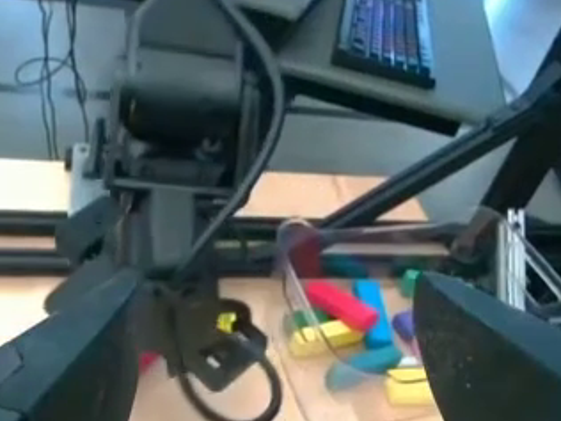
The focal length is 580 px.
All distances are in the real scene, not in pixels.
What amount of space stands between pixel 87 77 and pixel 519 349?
2480 millimetres

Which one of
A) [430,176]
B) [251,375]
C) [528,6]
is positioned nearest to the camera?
[251,375]

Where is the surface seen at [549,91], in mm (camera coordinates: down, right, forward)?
(-107, 240, 537)

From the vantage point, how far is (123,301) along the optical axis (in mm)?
89

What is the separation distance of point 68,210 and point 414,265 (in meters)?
0.39

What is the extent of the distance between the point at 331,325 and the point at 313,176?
26.9 cm

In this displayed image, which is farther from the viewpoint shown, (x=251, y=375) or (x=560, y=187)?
(x=560, y=187)

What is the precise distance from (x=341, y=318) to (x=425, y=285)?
0.47 meters

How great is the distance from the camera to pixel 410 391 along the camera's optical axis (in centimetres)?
53.2

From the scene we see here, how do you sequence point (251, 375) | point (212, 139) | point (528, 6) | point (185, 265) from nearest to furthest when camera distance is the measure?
point (185, 265) → point (212, 139) → point (251, 375) → point (528, 6)

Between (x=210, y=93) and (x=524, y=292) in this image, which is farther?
(x=524, y=292)

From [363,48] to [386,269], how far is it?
0.40 metres

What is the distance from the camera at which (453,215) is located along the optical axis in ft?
2.19

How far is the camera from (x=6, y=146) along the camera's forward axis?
1956 millimetres

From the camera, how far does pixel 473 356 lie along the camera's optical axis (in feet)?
0.29

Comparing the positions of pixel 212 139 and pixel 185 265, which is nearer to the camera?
pixel 185 265

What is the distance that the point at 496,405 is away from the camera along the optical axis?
0.08 metres

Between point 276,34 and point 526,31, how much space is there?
2.90m

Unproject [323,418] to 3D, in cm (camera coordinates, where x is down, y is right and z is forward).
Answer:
(18.0, 3.6, 50.4)

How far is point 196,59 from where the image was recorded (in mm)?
311

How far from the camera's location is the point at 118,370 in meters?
0.09

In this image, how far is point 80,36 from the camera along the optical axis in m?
2.58

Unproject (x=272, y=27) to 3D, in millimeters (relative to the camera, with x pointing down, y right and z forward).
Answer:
(-276, -14, 869)
